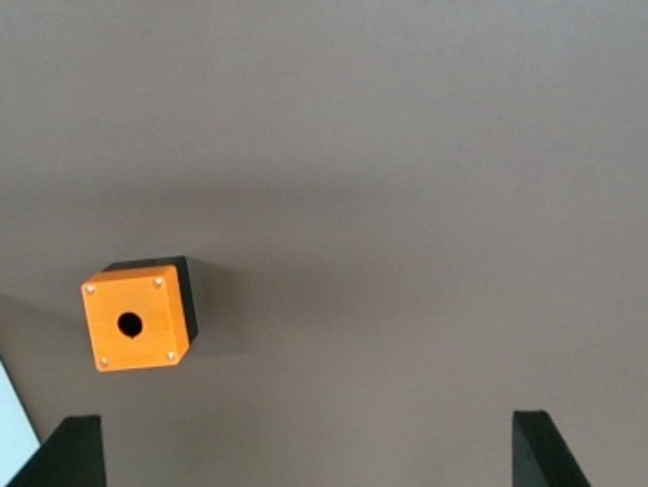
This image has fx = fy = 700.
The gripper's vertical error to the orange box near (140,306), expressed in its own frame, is 0.100 m down.
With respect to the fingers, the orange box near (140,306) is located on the left.
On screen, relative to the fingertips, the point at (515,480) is lower.
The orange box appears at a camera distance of 0.574 m.
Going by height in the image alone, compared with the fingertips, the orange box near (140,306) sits higher.
